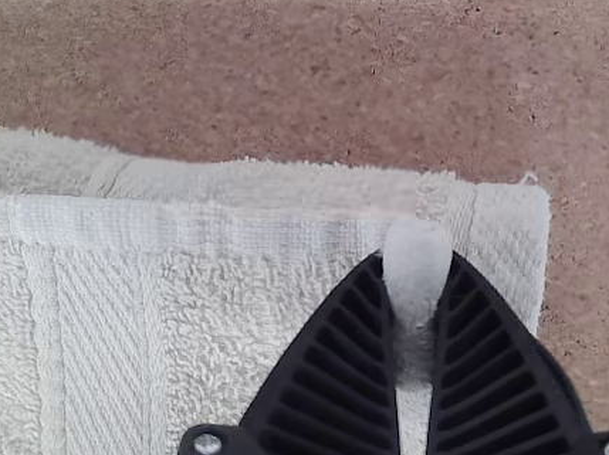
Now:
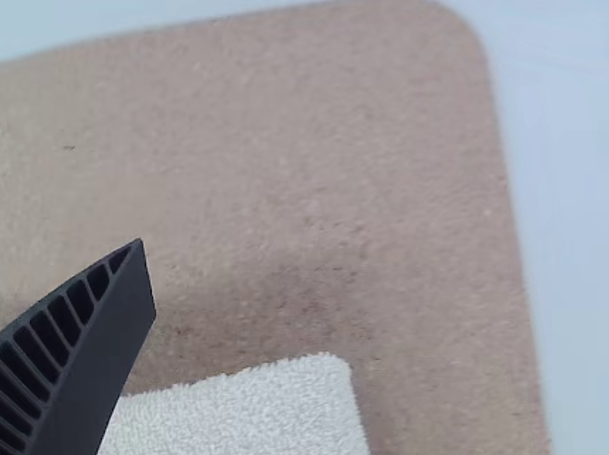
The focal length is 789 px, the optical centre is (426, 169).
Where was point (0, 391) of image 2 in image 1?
on the gripper
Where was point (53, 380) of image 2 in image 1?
on the gripper
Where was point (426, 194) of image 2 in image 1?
out of view
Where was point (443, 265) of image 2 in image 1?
out of view
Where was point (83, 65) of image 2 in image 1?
out of view
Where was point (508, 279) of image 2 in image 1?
out of view
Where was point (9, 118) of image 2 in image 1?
out of view
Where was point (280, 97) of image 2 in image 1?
out of view
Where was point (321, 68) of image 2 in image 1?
out of view
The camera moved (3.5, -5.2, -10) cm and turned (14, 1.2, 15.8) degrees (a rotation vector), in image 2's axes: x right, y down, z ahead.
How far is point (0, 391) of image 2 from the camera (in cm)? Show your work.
In image 1: it moves with the camera, so can't triangulate
Depth by eye ≈ 8.9 cm
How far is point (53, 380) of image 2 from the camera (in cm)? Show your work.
In image 1: it moves with the camera, so can't triangulate
Depth by eye ≈ 10.0 cm
